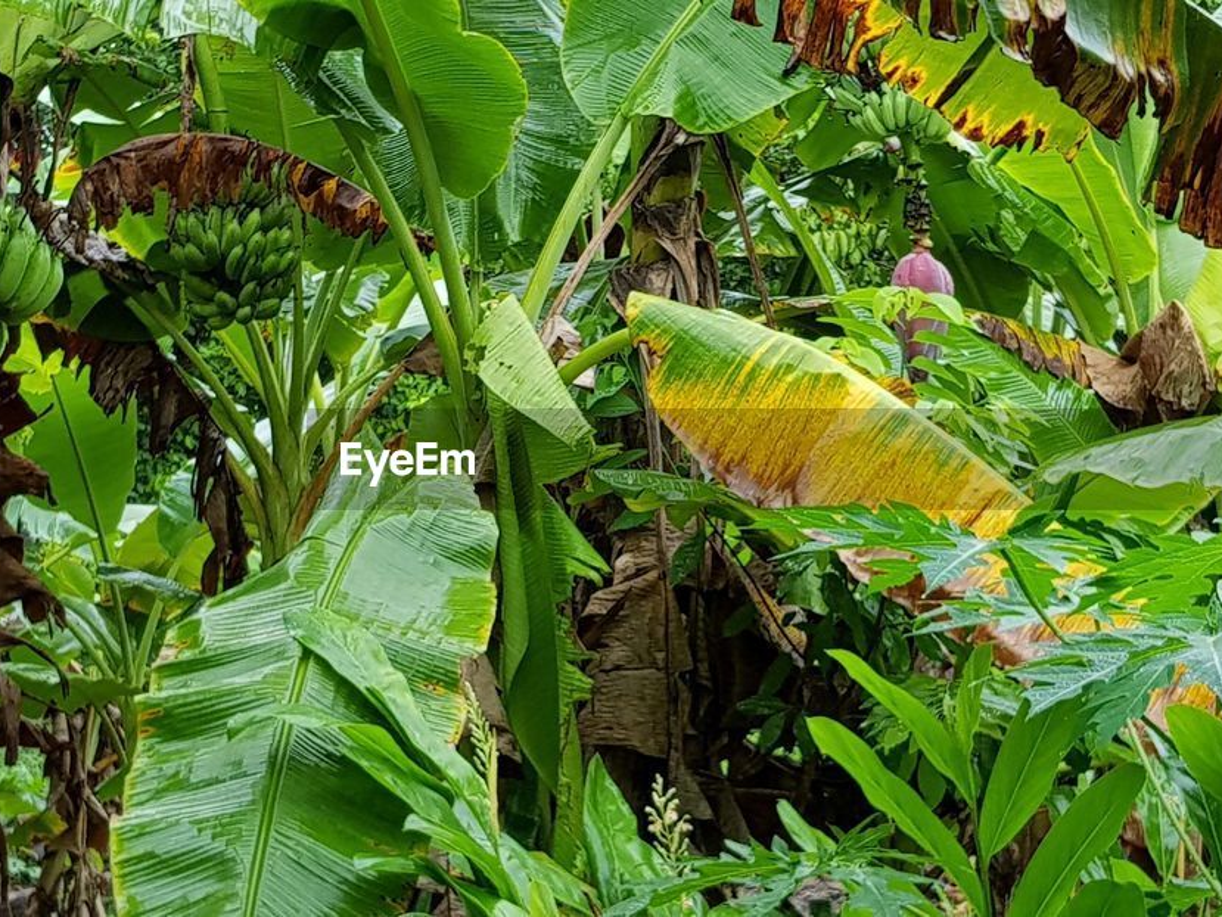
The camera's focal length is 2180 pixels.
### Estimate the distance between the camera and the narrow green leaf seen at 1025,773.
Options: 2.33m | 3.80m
3.80m

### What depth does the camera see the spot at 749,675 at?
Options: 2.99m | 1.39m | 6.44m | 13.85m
6.44m

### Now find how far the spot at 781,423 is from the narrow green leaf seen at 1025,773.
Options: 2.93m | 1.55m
1.55m

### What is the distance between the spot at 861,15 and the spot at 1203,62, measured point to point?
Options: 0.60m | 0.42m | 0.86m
0.86m

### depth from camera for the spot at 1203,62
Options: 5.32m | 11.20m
5.32m

